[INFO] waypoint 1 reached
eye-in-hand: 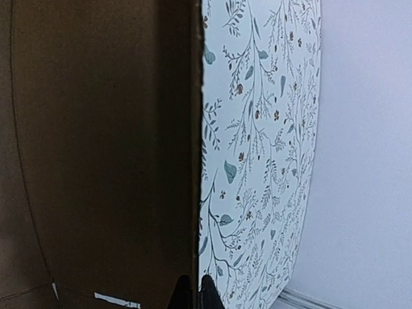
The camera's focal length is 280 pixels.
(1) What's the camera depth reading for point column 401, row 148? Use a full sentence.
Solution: Point column 401, row 148 appears at a camera distance of 46.3 centimeters.
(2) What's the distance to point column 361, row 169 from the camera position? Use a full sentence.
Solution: Point column 361, row 169 sits 52.9 centimeters from the camera.
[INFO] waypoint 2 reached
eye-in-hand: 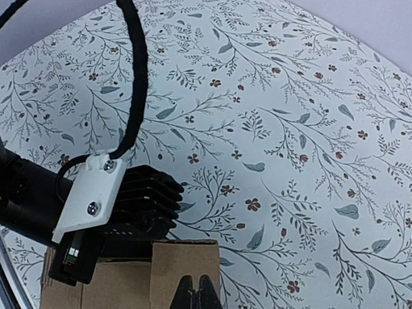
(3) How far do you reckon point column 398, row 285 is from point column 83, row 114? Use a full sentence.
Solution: The 3D distance between point column 398, row 285 and point column 83, row 114 comes to 49.1 centimeters.
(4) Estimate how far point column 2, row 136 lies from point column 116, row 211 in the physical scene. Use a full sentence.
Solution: The real-world distance between point column 116, row 211 and point column 2, row 136 is approximately 38.4 centimeters.
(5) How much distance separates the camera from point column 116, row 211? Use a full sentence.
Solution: Point column 116, row 211 appears at a camera distance of 12.7 centimeters.
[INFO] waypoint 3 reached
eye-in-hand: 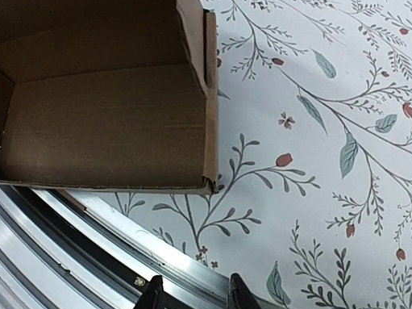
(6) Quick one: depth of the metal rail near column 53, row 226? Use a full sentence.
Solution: The metal rail near column 53, row 226 is at a depth of 16.4 centimeters.
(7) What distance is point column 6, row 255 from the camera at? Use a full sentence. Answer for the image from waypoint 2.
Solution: The depth of point column 6, row 255 is 27.4 centimeters.
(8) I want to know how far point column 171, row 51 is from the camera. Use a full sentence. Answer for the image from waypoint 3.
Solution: Relative to the camera, point column 171, row 51 sits at a depth of 16.2 centimeters.
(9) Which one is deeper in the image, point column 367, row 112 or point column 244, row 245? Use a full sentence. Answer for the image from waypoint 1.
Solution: Of point column 244, row 245 and point column 367, row 112, the more distant from the viewpoint is point column 367, row 112.
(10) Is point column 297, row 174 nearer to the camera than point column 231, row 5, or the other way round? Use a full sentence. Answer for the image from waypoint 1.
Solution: Measured from the camera, the closer of point column 231, row 5 and point column 297, row 174 is point column 231, row 5.
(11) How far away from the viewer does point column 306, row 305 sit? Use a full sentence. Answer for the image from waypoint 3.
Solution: Measured from the camera, point column 306, row 305 is 14.1 centimeters away.
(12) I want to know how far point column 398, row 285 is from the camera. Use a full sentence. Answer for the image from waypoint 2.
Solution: Looking through the camera, point column 398, row 285 is about 24.9 centimeters away.
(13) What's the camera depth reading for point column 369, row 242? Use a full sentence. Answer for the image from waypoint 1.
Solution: Relative to the camera, point column 369, row 242 sits at a depth of 54.6 centimeters.
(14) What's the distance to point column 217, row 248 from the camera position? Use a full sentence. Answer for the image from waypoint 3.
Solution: The distance from the camera to point column 217, row 248 is 15.4 centimeters.
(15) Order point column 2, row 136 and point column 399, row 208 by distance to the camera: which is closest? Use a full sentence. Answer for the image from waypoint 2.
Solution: Between point column 2, row 136 and point column 399, row 208, the one more in the foreground is point column 399, row 208.
